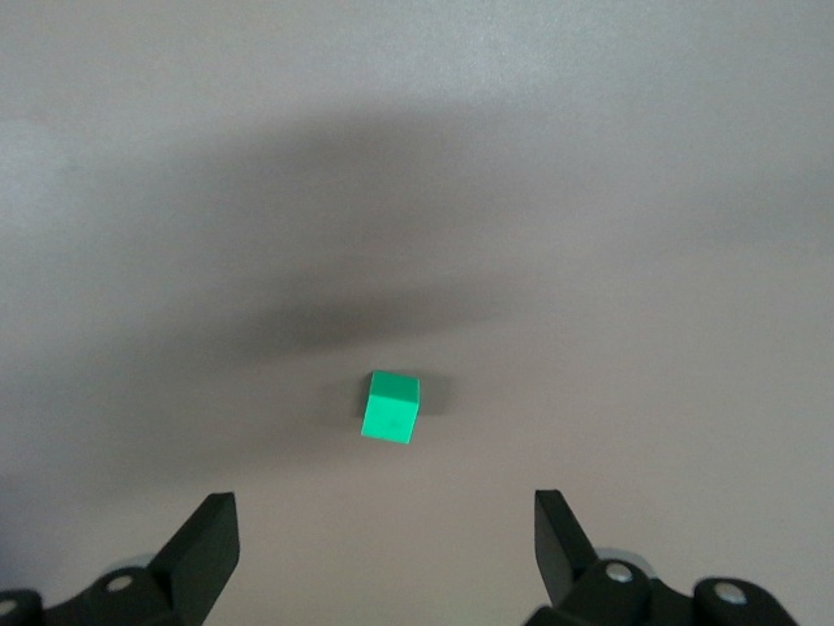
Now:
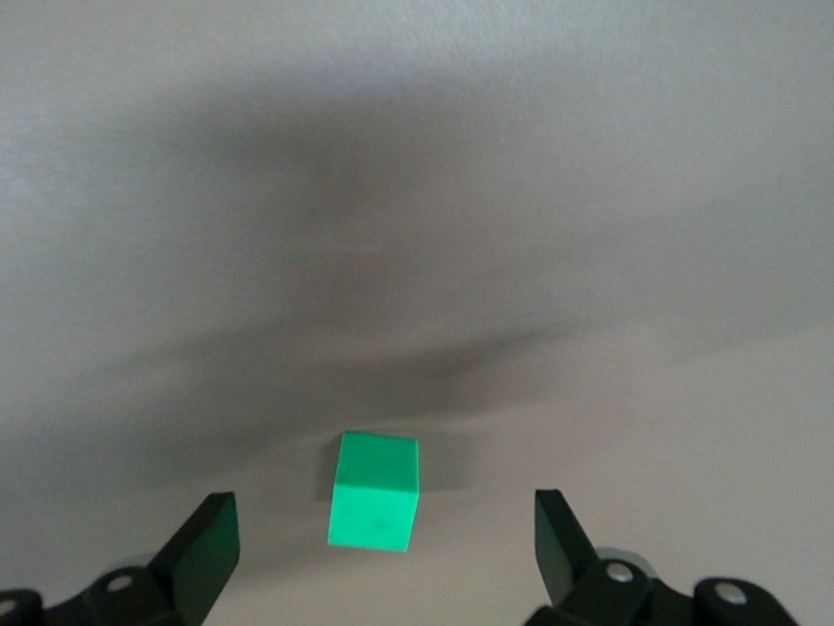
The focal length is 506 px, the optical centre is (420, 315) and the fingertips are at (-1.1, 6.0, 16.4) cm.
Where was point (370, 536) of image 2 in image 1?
[387, 431]
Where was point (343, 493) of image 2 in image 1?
[373, 400]
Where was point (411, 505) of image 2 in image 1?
[413, 411]
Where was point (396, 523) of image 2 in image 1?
[404, 423]
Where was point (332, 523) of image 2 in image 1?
[364, 420]
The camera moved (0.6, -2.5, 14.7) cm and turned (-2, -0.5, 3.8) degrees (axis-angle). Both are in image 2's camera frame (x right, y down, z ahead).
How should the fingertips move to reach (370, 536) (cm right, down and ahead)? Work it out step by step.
In image 1: (387, 431)
Lens distortion: small
Without the rotation = (387, 431) rotated by (2, 0.5, -3.8) degrees = (399, 414)
Shift in y = 414 - 536 = -122 px
Pixels from centre = 414 - 315 = 99 px
Depth = (focal length · move down - pixels from centre · move ahead) / shift = (506 · (-2.5) - 99 · 14.7) / (-122) = (-1265 - 1455.3) / (-122) = -2720.3 / (-122) = 22.3 cm
Right of the camera = (x - centre x) · depth / focal length = (370 - 420) · 22.3 / 506 = -2.2 cm
Down from the camera = (y - centre y) · depth / focal length = (536 - 315) · 22.3 / 506 = 9.7 cm
Offset = (right, down, depth) - fingertips = (-2.2, 9.7, 22.3) - (-1.1, 6.0, 16.4) = (-1.1, 3.7, 5.9) cm
Is that point where the fingertips would close? no
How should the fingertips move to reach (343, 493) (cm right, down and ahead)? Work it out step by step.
In image 1: (373, 400)
Lens distortion: small
Without the rotation = (373, 400) rotated by (2, 0.5, -3.8) degrees = (383, 385)
Shift in y = 385 - 493 = -108 px
Pixels from centre = 385 - 315 = 70 px
Depth = (focal length · move down - pixels from centre · move ahead) / shift = (506 · (-2.5) - 70 · 14.7) / (-108) = (-1265 - 1029) / (-108) = -2294 / (-108) = 21.2 cm
Right of the camera = (x - centre x) · depth / focal length = (343 - 420) · 21.2 / 506 = -3.2 cm
Down from the camera = (y - centre y) · depth / focal length = (493 - 315) · 21.2 / 506 = 7.5 cm
Offset = (right, down, depth) - fingertips = (-3.2, 7.5, 21.2) - (-1.1, 6.0, 16.4) = (-2.1, 1.5, 4.8) cm
Is that point where the fingertips would close? no
